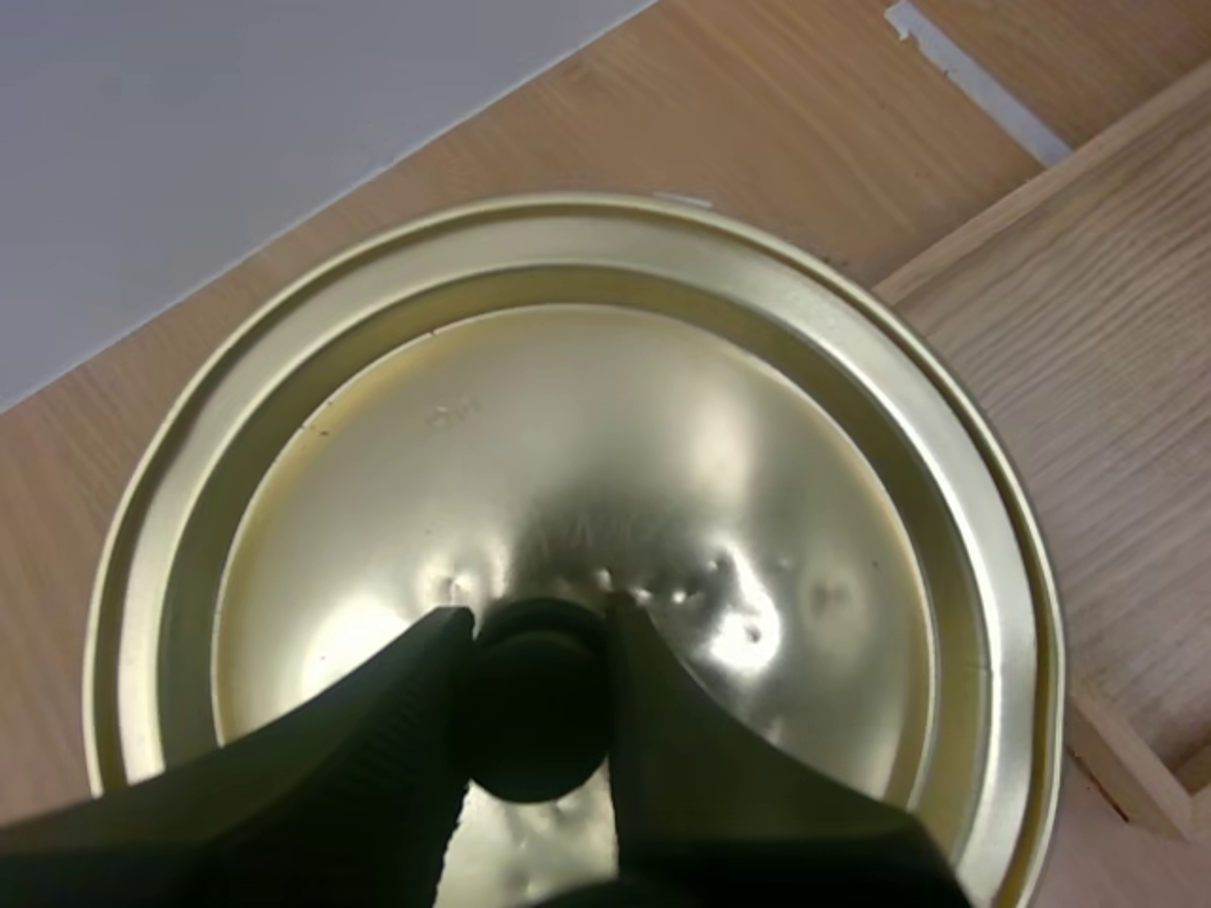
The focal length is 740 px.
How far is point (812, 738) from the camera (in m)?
0.134
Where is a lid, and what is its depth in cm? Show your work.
Location: (578, 398)
Opposite edges: (143, 466), (1048, 579)
Size in the image = √((1048 - 143)² + (579 - 466)²) = 912 px
Actual size ≈ 16.3 cm
Distance = focal length · actual size / size in the image = 740 · 16.3 / 912 = 13.2 cm
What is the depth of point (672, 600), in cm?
13.8
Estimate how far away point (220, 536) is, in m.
0.142
